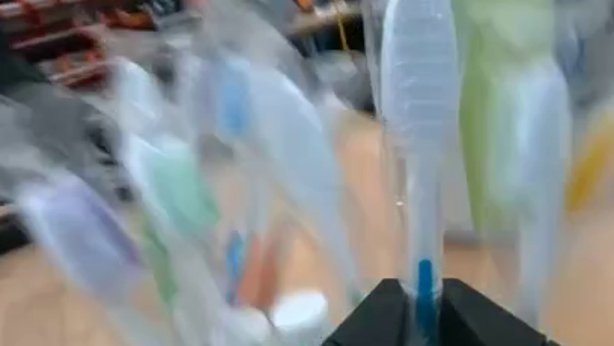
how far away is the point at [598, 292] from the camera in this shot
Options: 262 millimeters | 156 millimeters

262 millimeters

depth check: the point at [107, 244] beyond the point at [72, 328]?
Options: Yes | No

No

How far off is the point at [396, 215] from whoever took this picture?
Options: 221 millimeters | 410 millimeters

410 millimeters

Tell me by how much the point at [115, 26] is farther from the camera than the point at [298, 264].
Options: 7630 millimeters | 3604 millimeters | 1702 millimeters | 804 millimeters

1702 millimeters

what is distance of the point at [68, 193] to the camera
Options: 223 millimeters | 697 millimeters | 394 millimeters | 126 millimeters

126 millimeters

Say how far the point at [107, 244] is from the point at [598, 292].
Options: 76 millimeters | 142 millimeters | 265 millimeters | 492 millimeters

265 millimeters

